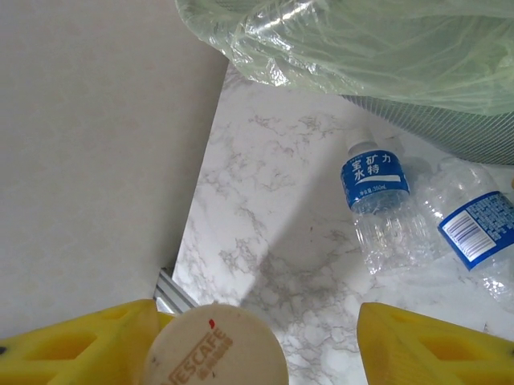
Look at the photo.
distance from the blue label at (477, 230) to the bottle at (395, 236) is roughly 10.9 cm
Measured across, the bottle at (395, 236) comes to 5.9 cm.
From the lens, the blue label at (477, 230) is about 23.8 cm away.
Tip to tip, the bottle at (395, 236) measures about 15.9 cm.
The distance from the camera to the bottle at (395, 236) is 34.5 cm.
